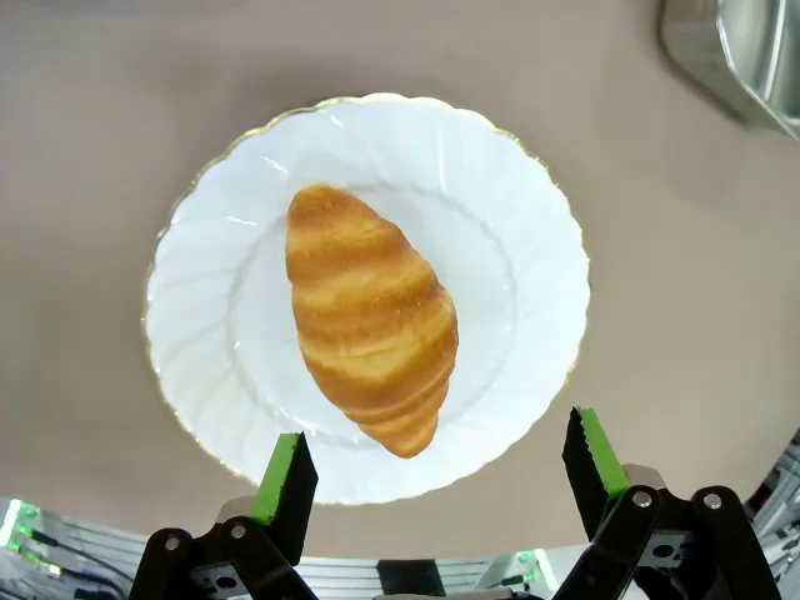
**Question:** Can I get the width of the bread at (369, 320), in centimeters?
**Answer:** I'd estimate 6.9 cm.

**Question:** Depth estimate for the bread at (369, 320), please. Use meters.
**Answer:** Somewhere near 0.174 m.

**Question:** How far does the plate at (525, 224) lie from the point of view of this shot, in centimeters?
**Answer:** Maybe 20.7 cm.

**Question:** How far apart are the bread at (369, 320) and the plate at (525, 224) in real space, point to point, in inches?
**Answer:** About 3.5 in apart.

